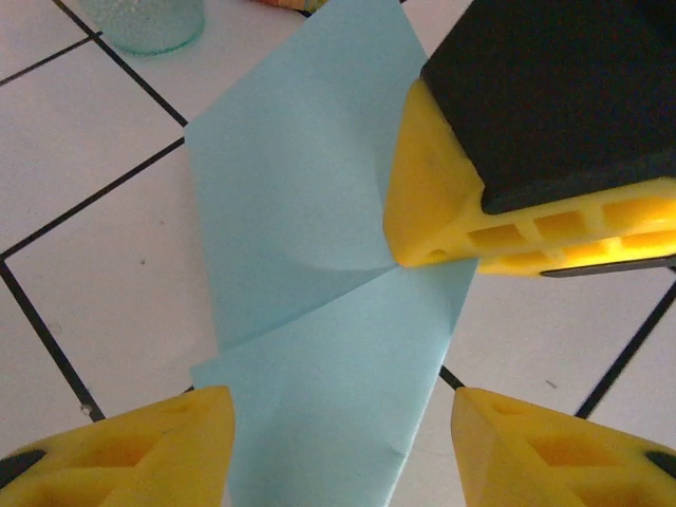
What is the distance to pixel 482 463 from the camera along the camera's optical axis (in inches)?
2.99

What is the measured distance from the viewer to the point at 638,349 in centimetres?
15.4

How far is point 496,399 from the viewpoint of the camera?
3.24 inches

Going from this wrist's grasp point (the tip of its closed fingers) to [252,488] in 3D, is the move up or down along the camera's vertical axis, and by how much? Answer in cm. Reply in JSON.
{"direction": "down", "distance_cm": 3.9}

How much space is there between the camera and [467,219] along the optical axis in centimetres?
7.6

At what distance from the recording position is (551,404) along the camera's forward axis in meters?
0.15

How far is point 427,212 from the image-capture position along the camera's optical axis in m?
0.09

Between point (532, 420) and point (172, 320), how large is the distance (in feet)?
0.43

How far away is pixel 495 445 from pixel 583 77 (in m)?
0.06

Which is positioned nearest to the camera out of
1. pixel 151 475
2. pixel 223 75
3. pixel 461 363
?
pixel 151 475

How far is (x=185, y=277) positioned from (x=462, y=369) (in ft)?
0.37

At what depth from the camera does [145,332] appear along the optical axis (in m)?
0.16

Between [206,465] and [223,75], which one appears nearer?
[206,465]

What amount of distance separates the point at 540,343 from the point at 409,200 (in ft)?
0.32

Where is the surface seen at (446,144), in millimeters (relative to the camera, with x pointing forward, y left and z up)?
(77, -20, 21)

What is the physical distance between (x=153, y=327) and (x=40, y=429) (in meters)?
0.05

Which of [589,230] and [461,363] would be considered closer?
[589,230]

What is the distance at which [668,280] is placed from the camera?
0.545 feet

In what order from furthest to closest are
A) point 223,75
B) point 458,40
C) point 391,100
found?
point 223,75
point 391,100
point 458,40

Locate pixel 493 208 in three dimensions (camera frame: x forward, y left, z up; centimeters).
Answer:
(7.1, -2.7, 0.8)

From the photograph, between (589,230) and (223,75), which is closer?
(589,230)

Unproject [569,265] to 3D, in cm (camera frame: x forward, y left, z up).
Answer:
(9.5, -5.3, -0.2)

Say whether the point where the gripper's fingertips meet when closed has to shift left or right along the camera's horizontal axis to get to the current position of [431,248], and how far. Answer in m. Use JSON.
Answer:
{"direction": "right", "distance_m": 0.020}

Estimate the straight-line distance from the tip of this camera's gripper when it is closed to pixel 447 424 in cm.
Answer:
6.6

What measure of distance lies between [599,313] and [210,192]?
162mm

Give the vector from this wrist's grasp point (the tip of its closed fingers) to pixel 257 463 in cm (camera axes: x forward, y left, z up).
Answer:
(3.7, 2.6, -3.1)

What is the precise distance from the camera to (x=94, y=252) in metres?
0.17
